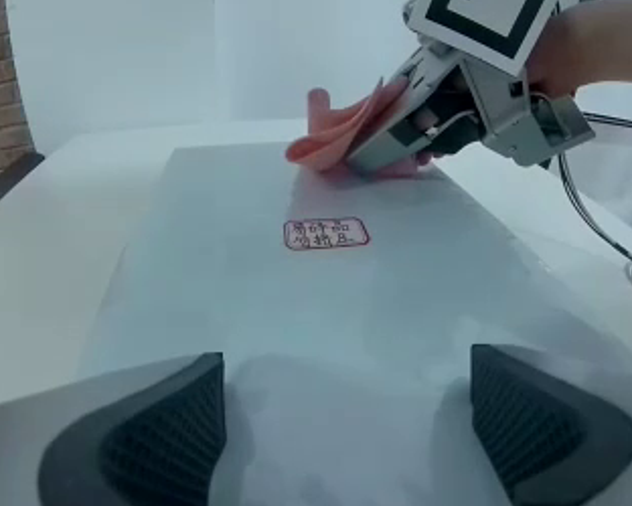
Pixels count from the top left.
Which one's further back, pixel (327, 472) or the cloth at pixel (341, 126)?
cloth at pixel (341, 126)
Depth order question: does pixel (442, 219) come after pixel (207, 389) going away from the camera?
yes
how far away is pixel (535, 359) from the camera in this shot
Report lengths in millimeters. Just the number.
70
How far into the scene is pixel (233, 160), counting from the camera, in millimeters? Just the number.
192
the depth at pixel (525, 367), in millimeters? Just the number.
67
